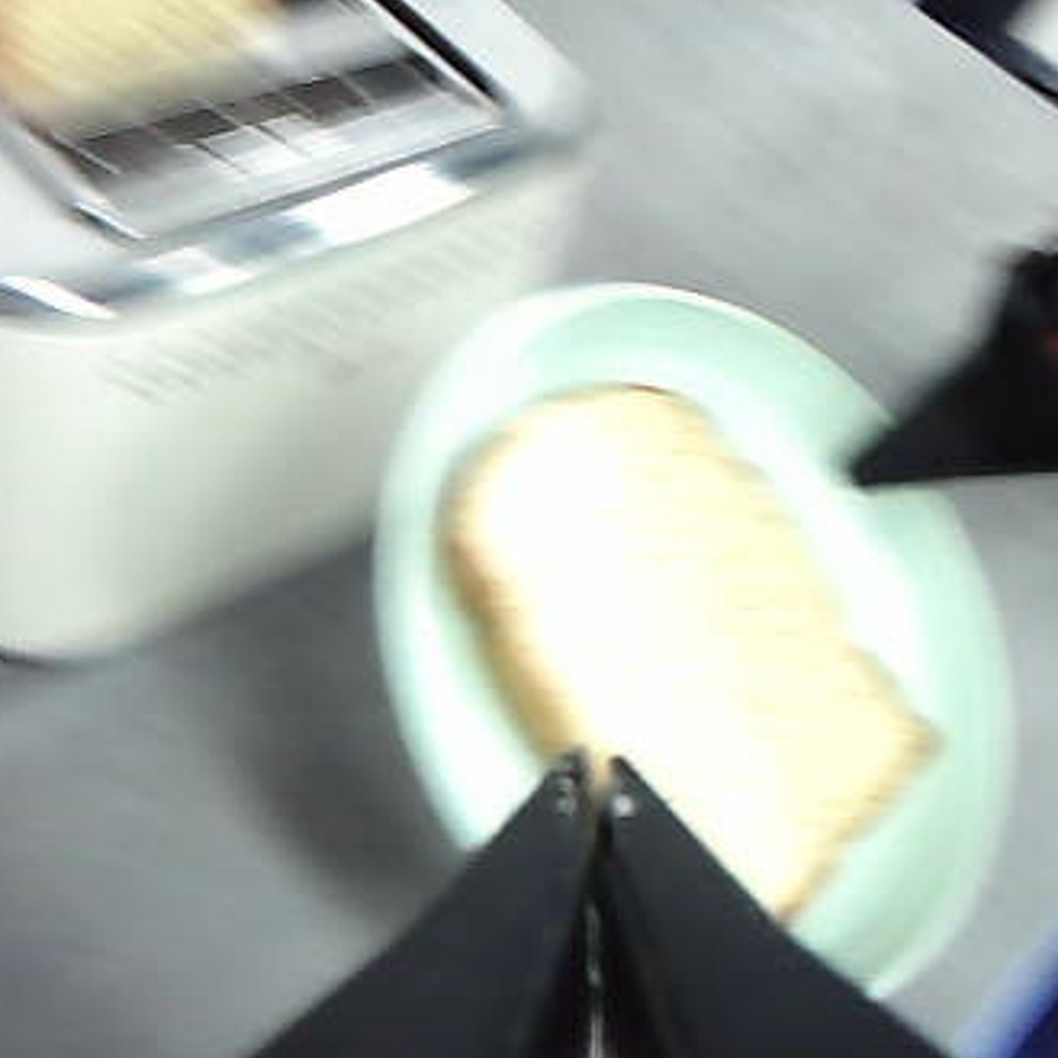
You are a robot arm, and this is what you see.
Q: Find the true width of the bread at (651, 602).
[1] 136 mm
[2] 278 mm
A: [1]
